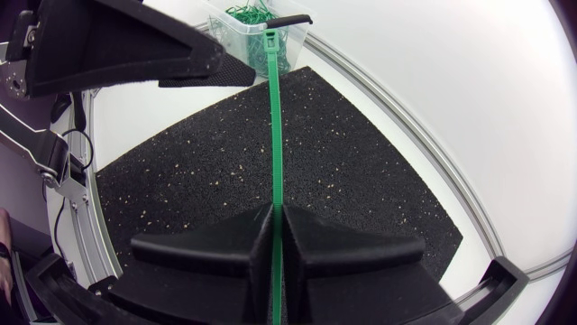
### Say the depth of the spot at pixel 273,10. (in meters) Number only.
0.45

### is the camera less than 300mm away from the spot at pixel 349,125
Nope

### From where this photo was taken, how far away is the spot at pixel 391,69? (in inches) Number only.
17

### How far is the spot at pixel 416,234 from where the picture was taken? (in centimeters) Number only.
31

